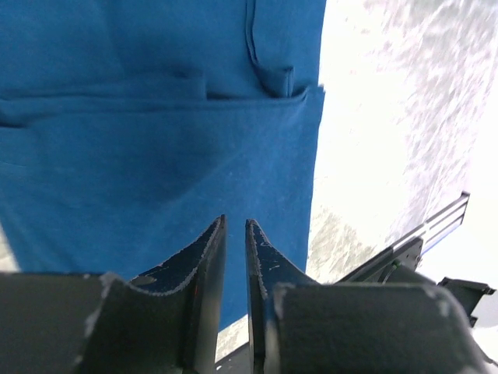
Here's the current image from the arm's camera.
the blue cloth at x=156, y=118 z distance from camera	166 millimeters
side offset from the gripper to the blue cloth	45 millimeters left
